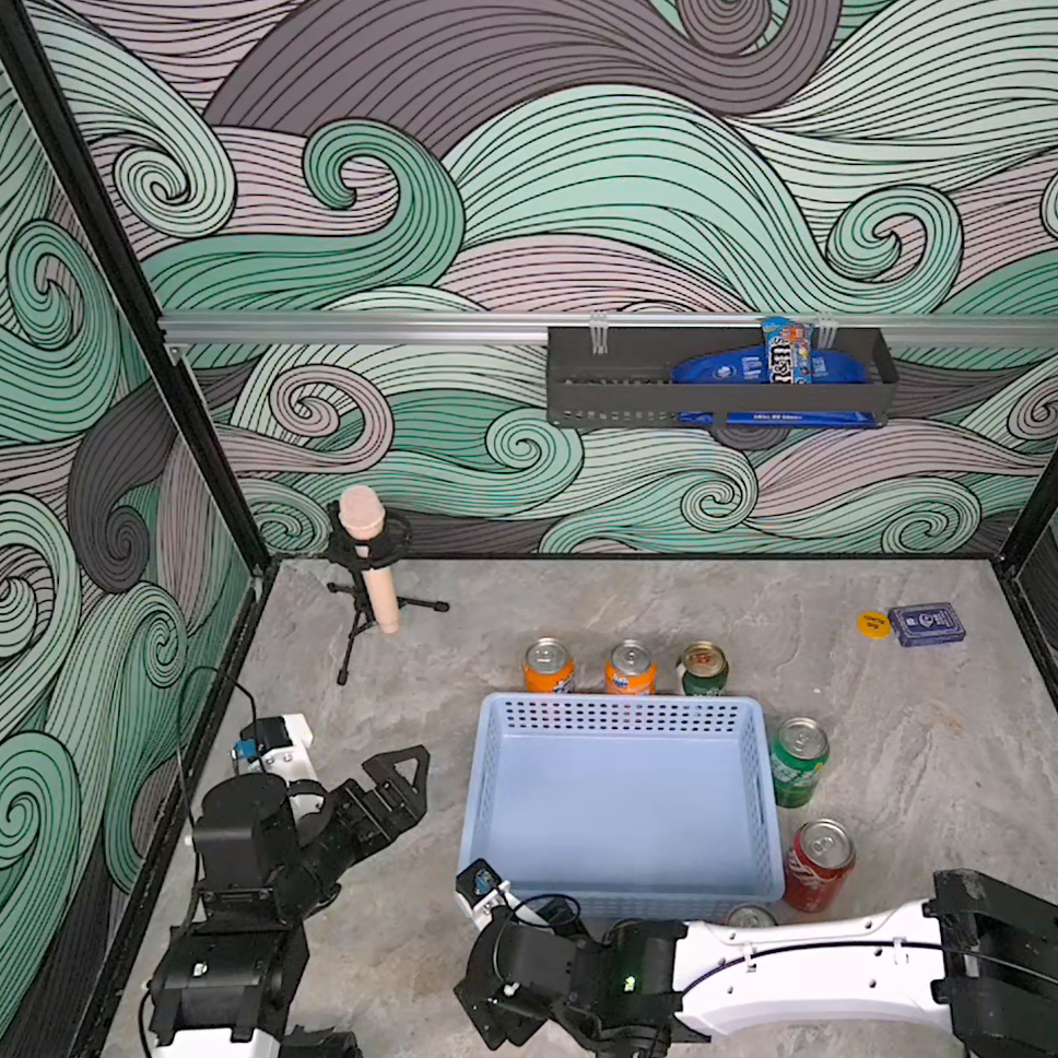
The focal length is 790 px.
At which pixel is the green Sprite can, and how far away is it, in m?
(799, 754), 0.890 m
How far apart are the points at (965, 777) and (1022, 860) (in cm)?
11.4
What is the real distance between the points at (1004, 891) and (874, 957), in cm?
8.6
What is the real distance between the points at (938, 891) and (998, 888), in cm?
3.5
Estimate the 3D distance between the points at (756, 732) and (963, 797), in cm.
27.4
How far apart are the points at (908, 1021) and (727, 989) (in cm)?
11.0
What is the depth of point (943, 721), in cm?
104.4
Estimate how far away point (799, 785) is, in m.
0.921
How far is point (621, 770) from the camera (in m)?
1.006
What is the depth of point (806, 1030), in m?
0.806
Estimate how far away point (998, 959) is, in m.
0.493
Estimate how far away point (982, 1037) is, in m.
0.412
